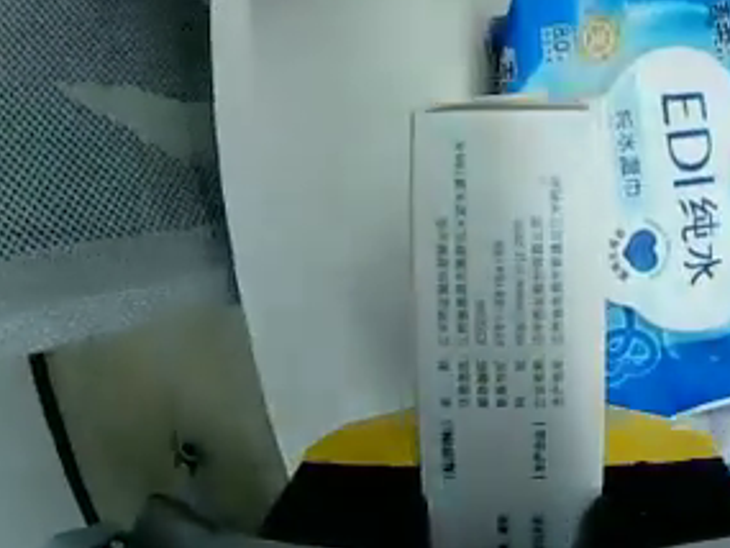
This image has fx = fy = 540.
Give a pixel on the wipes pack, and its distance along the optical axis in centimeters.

<690, 211>, 17 cm

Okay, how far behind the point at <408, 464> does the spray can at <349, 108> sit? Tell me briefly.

I can't find the spray can in this picture.

